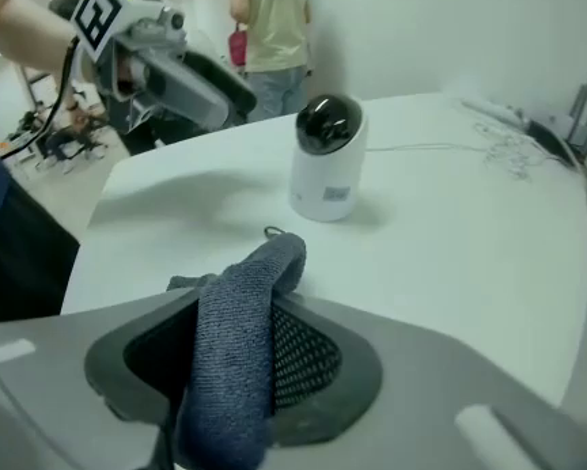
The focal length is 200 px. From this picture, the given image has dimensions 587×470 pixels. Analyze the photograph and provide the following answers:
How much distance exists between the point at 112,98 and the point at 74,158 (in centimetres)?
352.7

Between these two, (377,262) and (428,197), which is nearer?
(377,262)

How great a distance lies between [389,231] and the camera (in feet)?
0.667

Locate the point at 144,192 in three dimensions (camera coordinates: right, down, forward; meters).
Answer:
(-0.207, -0.054, 0.234)

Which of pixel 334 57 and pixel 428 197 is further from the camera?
pixel 334 57

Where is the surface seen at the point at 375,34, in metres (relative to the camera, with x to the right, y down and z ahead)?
(0.491, -0.961, 0.744)

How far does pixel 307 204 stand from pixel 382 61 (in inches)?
44.51

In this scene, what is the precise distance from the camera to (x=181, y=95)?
11.4cm

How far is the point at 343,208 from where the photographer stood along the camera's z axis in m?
0.204

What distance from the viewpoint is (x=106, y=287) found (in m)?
0.142

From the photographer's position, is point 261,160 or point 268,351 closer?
point 268,351

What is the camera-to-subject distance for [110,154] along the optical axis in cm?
192.7

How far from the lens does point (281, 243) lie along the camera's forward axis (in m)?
0.119

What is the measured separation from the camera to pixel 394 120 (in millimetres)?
409

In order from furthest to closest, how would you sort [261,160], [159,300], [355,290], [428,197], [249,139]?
1. [249,139]
2. [261,160]
3. [428,197]
4. [355,290]
5. [159,300]

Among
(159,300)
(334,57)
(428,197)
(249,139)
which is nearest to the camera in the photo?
(159,300)

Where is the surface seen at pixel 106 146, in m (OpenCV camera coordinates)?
(-2.833, -1.281, 2.104)

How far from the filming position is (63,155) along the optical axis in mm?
1643

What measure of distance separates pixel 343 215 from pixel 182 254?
16.1cm

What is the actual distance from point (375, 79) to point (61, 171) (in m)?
3.776

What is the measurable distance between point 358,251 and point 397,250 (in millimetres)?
37

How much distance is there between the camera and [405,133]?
1.189 feet

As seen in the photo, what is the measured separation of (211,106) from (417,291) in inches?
8.44
